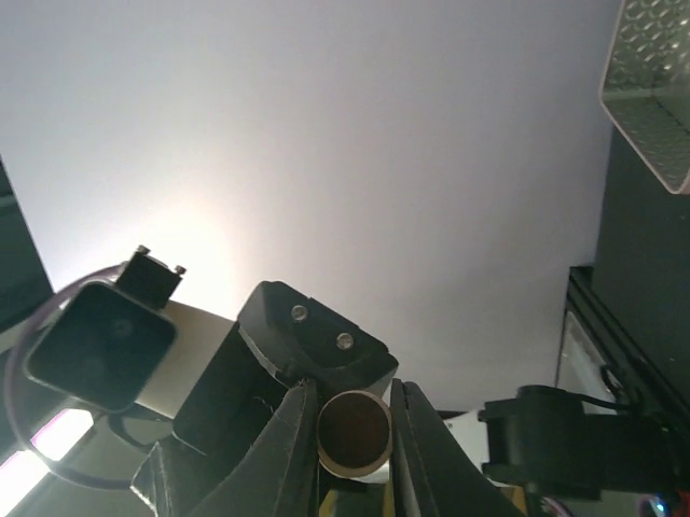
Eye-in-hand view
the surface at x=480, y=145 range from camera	58 cm
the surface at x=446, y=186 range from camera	61 cm
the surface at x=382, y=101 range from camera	59 cm
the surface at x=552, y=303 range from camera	65 cm
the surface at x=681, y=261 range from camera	36 cm
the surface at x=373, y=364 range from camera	16 cm
